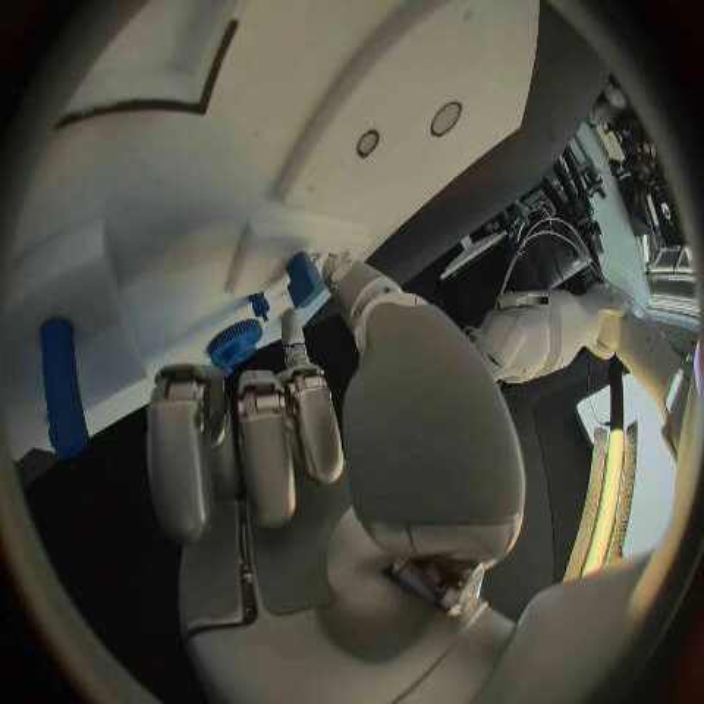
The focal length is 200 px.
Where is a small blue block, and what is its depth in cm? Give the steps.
Location: (307, 285)
Edge pixels: (292, 260), (312, 300)
Apparent size = √((312 − 292)² + (300 − 260)²) = 45 px
True size ≈ 2.8 cm
Distance = focal length × true size ÷ apparent size = 200 × 2.8 ÷ 45 = 12.4 cm
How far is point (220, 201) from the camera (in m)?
0.063
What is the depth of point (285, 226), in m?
0.097
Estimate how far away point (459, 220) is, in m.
0.302
